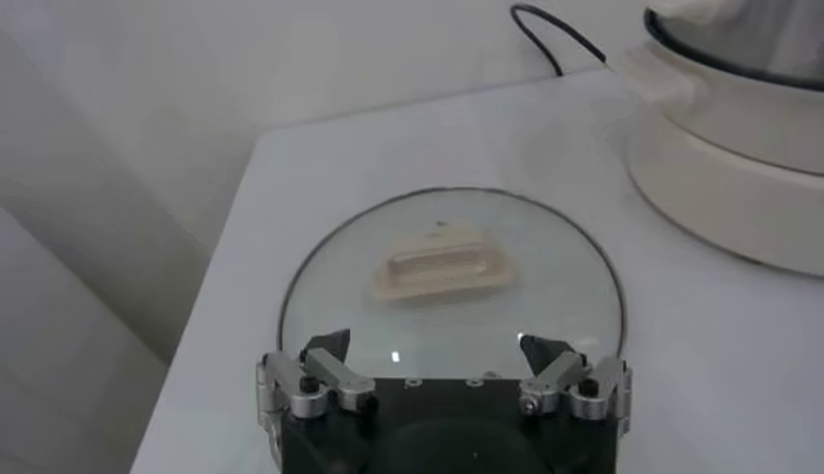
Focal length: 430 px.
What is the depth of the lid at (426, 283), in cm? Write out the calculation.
Real span ≈ 27.5 cm
Endpoints: (292, 283), (617, 283)
Span in pixels = 617 − 292 = 325 px
Depth = focal length × real span / span in pixels = 430 × 27.5 / 325 = 36.4 cm
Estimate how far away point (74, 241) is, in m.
0.688
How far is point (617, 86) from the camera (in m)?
0.573
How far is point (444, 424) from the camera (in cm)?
13.6
